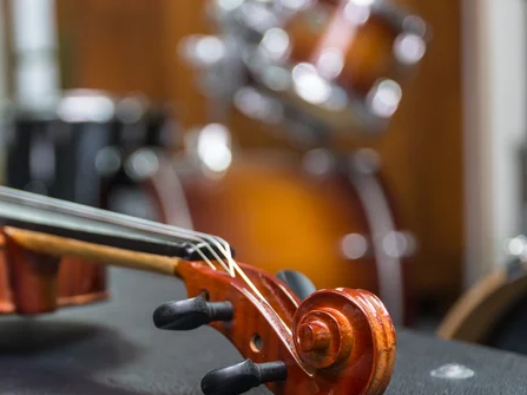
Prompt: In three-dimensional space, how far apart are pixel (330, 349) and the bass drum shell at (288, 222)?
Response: Around 1.37 meters.

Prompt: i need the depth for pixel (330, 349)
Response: I'd estimate 1.00 meters.

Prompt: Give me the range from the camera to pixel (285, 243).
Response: The depth is 2.36 meters.

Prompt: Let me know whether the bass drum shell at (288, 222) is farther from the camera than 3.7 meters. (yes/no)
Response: no

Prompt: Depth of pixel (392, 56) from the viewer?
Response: Depth: 2.38 meters.

